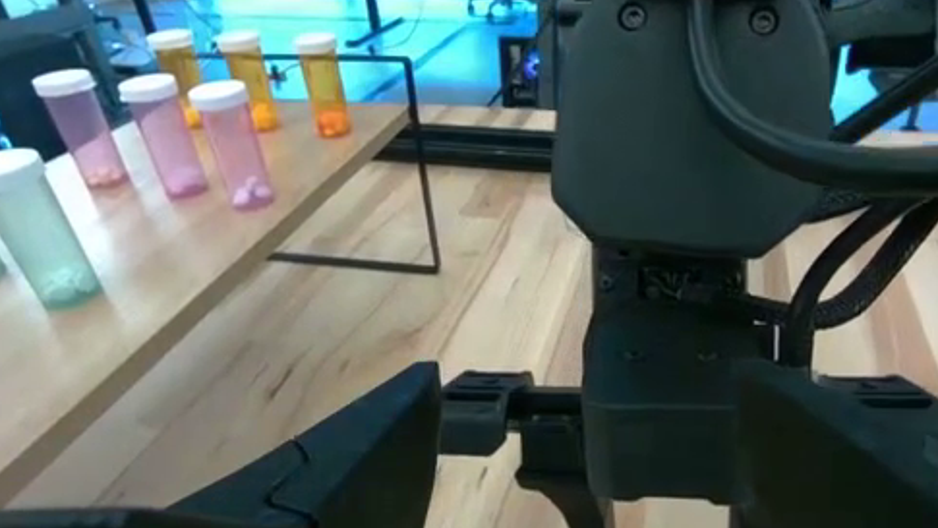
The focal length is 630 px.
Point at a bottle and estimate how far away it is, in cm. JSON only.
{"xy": [147, 91], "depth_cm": 31.3}
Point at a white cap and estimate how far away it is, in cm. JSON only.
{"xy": [2, 169], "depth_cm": 23.4}
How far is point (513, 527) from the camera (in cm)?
33.5
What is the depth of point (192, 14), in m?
4.075
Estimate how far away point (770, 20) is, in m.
0.133
